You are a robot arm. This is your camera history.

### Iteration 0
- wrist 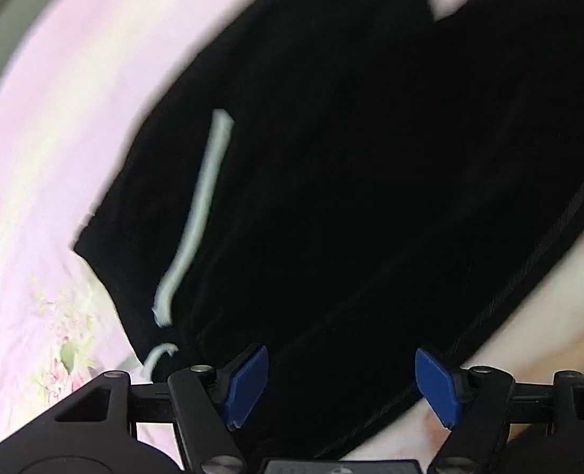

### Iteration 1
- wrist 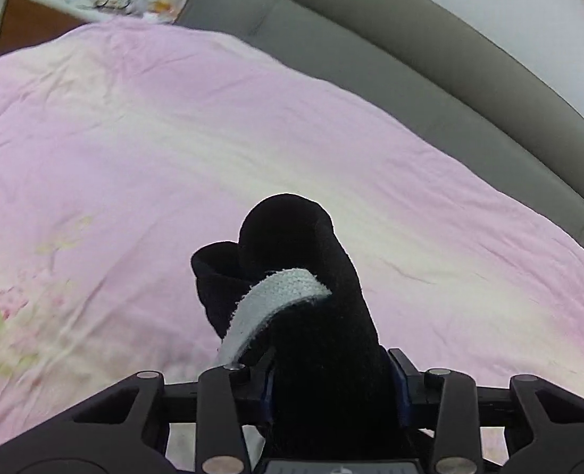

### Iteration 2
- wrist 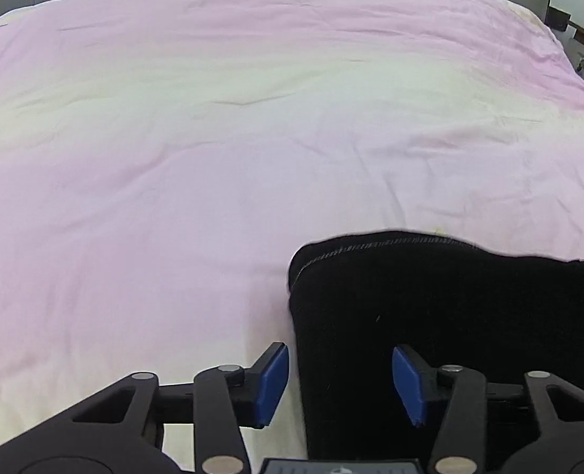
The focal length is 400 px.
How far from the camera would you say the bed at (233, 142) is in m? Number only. 0.390
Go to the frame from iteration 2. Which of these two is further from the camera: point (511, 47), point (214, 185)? point (511, 47)
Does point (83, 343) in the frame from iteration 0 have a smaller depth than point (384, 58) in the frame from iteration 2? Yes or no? yes
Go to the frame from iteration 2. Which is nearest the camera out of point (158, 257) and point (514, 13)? point (158, 257)
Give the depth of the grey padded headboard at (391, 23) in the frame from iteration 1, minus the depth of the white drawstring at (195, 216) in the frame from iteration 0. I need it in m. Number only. 0.776
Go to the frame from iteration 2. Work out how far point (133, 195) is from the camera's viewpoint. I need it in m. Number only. 0.339
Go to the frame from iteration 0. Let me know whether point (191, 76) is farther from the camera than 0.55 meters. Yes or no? no
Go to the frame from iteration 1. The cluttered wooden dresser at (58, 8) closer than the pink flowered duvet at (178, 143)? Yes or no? no
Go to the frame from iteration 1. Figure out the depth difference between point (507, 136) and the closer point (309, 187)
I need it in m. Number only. 0.417
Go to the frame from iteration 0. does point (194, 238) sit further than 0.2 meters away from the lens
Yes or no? yes
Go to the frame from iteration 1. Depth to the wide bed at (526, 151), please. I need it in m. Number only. 1.126
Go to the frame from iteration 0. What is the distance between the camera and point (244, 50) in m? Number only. 0.406
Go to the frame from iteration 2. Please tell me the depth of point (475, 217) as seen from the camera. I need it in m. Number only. 0.342
